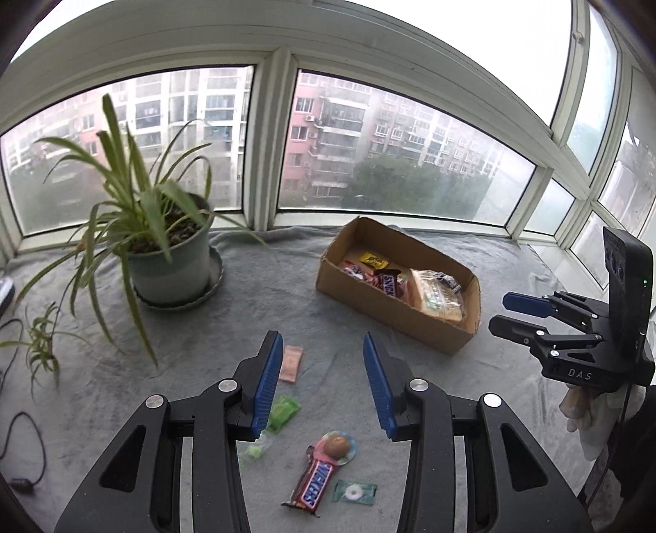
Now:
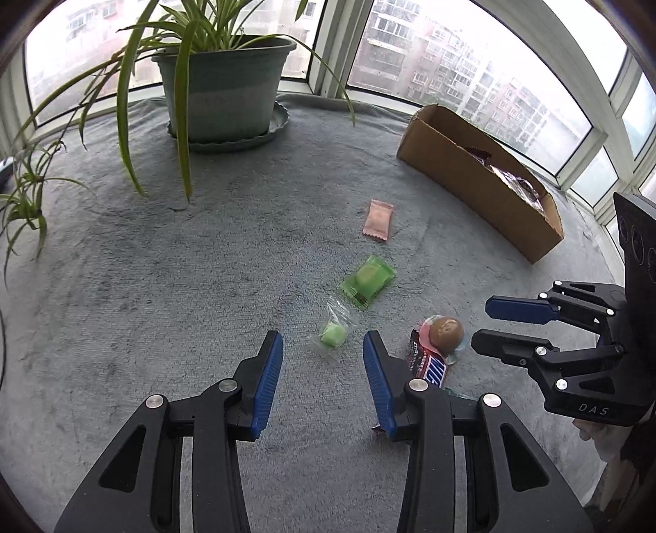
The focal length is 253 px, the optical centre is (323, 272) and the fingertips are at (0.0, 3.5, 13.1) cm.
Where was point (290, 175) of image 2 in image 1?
[225, 332]
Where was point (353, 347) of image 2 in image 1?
[270, 457]
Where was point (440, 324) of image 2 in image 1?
[332, 439]
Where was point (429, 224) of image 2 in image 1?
[335, 357]
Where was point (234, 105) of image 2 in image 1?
[175, 283]
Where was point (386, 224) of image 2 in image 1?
[295, 367]
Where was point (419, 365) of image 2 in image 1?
[308, 470]
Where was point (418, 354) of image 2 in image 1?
[310, 462]
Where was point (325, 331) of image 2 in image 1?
[249, 450]
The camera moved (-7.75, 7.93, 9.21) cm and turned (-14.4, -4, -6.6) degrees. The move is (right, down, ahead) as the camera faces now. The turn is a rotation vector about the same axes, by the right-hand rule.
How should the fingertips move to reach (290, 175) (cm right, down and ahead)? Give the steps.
Same point in image 1: (225, 332)
Lens distortion: too large to triangulate
Depth by eye ≈ 23.0 cm
Right of the camera ≈ -3.2 cm
Down from the camera ≈ -9.4 cm
From the fingertips = (right, down, depth) - fingertips = (-3.2, -9.4, 23.0) - (0.0, 3.5, 13.1) = (-3.2, -12.9, 9.9) cm
If I closed now, would that point be between the fingertips? no
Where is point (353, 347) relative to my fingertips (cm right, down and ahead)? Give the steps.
Same point in image 1: (270, 457)
Lens distortion: too large to triangulate
Depth by eye ≈ 15.8 cm
Right of the camera ≈ 2.0 cm
Down from the camera ≈ 4.9 cm
From the fingertips = (right, down, depth) - fingertips = (2.0, 4.9, 15.8) - (0.0, 3.5, 13.1) = (2.0, 1.4, 2.7) cm
If I closed now, would that point be between the fingertips? no
